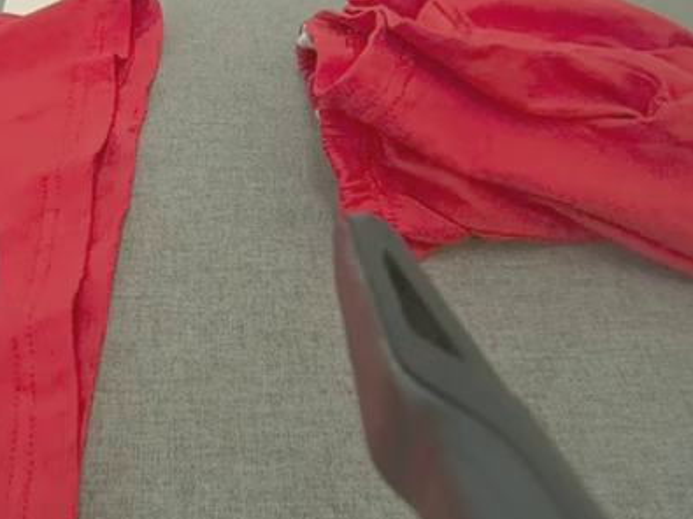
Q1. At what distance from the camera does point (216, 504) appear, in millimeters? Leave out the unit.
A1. 220

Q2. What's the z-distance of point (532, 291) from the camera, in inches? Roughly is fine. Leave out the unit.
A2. 11

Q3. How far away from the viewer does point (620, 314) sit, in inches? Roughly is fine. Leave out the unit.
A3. 11

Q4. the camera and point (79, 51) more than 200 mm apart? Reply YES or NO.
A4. YES

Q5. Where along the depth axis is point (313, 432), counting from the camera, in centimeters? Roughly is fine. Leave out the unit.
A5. 24

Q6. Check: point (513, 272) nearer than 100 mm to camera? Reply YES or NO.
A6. NO

